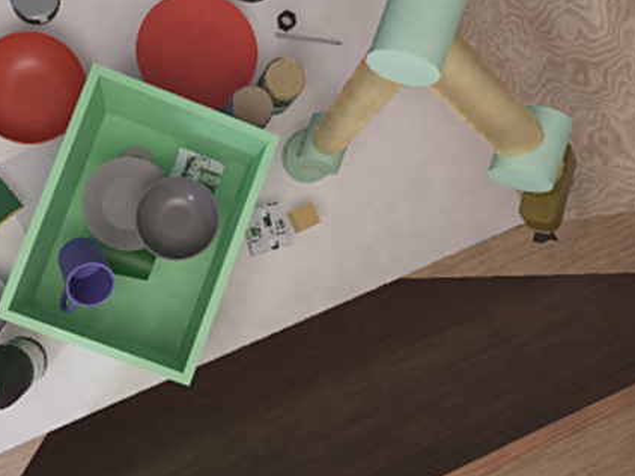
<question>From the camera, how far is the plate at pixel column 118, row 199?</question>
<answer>110.2 centimetres.</answer>
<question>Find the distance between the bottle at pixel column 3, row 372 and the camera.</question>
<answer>86.9 centimetres.</answer>
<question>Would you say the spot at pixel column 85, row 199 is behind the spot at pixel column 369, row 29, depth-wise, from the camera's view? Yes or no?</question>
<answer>No.</answer>
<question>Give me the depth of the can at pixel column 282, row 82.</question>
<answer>116.3 centimetres.</answer>
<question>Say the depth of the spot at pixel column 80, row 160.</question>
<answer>109.3 centimetres.</answer>
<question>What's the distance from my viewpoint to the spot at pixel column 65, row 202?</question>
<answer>109.5 centimetres.</answer>
